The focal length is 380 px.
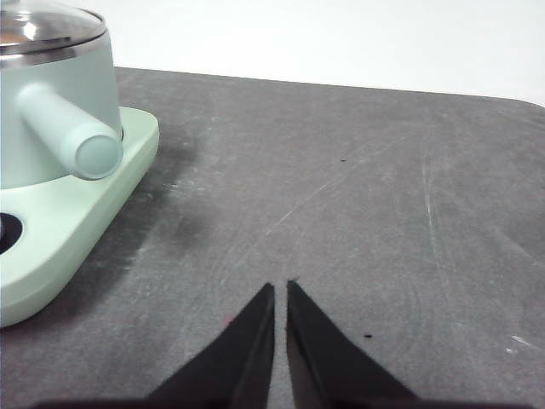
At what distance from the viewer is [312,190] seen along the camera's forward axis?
390mm

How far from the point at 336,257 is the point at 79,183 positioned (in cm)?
19.9

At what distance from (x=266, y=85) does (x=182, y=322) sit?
49.7cm

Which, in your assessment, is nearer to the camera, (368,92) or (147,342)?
(147,342)

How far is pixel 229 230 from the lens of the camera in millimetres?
328

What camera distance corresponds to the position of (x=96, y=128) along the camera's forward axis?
0.642 ft

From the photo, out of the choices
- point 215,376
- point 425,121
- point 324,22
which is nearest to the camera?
point 215,376

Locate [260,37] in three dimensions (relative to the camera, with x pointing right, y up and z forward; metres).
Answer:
(-0.032, 0.278, 0.644)

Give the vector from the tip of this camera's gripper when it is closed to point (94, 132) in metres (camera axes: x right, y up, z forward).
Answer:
(-0.094, 0.065, 0.071)

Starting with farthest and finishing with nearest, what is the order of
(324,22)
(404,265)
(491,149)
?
1. (324,22)
2. (491,149)
3. (404,265)

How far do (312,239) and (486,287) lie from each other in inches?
5.45

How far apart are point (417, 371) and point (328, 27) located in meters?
0.555

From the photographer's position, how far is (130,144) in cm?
32.6

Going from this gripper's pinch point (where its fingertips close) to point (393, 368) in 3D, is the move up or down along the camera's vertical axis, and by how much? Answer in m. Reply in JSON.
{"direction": "down", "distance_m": 0.070}

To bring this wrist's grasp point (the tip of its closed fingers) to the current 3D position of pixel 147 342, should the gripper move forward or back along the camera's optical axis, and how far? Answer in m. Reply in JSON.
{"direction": "forward", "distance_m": 0.111}

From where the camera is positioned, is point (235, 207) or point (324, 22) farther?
point (324, 22)

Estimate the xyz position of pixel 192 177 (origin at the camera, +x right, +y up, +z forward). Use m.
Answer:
(-0.089, 0.026, 0.392)

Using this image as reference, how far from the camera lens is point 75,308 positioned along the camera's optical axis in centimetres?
25.0

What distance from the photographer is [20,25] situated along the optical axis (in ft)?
0.890

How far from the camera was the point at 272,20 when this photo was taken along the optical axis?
0.629 meters

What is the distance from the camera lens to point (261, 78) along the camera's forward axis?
26.82 inches

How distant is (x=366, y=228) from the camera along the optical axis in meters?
0.345

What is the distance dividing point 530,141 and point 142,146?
513 mm

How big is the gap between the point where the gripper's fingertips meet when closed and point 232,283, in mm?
162

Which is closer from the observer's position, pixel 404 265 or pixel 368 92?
pixel 404 265

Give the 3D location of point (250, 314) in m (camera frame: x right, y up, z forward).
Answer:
(-0.007, -0.028, 0.098)

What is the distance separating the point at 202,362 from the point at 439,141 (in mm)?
509
